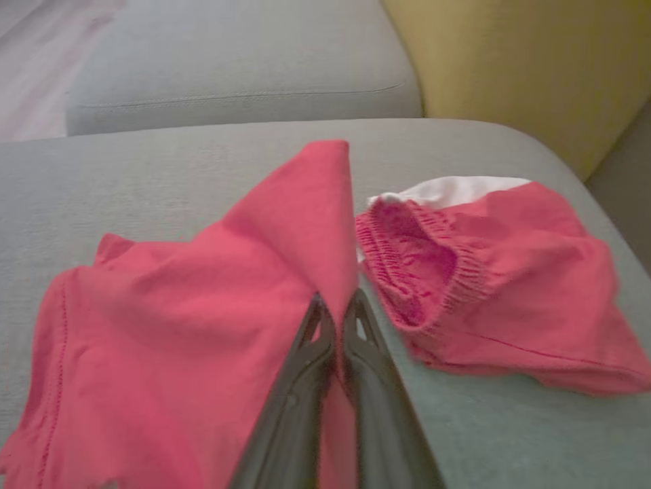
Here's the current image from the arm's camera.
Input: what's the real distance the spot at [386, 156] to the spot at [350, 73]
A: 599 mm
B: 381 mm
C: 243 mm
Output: C
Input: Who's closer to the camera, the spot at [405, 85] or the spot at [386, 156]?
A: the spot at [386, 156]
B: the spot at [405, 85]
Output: A
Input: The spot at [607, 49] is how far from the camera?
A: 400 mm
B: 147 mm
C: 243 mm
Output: A
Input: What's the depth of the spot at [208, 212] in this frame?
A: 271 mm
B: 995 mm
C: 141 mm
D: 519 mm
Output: A
